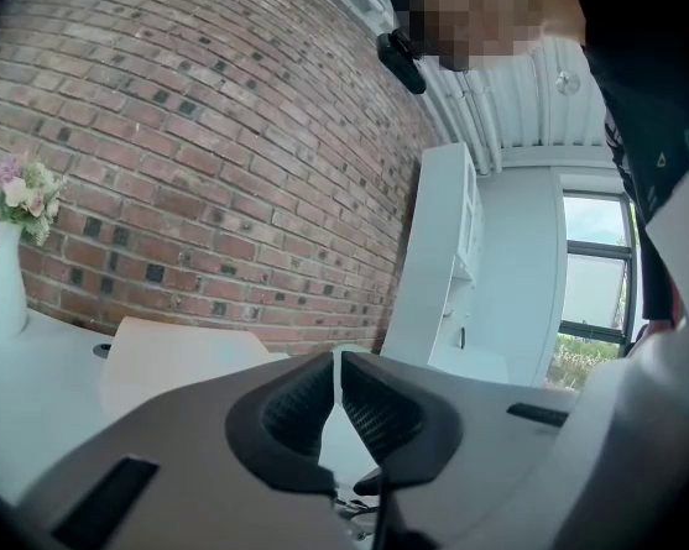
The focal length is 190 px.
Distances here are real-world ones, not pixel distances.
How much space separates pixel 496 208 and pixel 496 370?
1.599 metres

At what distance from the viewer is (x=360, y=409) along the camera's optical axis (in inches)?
3.40

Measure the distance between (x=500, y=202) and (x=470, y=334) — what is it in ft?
4.709

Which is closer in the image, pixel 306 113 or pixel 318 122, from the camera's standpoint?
pixel 306 113

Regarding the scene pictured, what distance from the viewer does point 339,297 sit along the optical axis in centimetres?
78.0

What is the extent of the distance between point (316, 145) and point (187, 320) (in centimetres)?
69.0

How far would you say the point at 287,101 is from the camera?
464 millimetres

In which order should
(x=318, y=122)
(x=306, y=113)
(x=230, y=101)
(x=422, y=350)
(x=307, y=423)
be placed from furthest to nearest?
1. (x=422, y=350)
2. (x=318, y=122)
3. (x=306, y=113)
4. (x=230, y=101)
5. (x=307, y=423)

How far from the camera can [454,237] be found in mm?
826

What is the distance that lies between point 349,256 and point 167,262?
625 mm

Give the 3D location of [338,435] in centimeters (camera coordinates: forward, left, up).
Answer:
(30.2, 0.9, -31.0)

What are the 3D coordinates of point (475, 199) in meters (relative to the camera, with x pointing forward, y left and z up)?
(1.046, -0.875, 0.488)

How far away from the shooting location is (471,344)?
61.86 inches

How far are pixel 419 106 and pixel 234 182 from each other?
1.540 meters

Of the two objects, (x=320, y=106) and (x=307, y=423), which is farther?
(x=320, y=106)

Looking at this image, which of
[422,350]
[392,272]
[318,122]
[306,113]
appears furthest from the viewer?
[392,272]

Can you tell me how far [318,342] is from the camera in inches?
29.03

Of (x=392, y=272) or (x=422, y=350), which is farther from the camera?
(x=392, y=272)

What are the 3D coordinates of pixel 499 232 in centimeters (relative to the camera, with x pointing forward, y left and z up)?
(159.9, -159.7, 40.9)

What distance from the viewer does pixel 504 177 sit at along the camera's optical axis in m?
1.607

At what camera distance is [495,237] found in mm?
1615

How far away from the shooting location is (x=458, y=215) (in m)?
0.829

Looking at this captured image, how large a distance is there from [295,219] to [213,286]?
1.041ft
